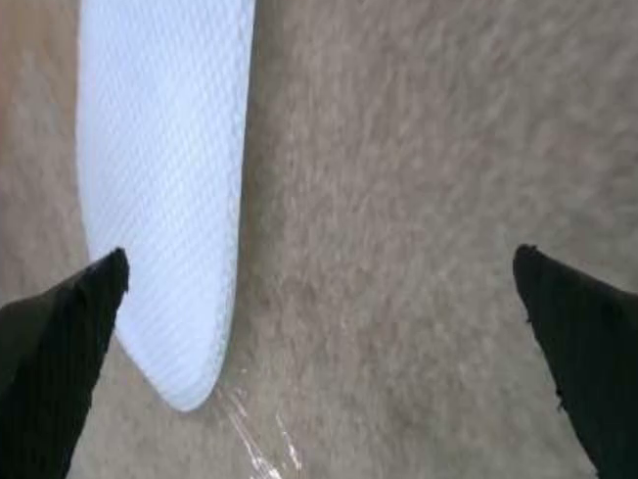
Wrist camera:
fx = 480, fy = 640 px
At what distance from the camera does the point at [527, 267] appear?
11.7 cm or so.
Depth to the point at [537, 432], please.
14.2 cm.
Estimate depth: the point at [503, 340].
14.1 cm or so.
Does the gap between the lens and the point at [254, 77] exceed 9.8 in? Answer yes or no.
no
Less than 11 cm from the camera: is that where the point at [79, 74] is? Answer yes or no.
no
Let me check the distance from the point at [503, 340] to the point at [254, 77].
Estimated: 10.4 cm.
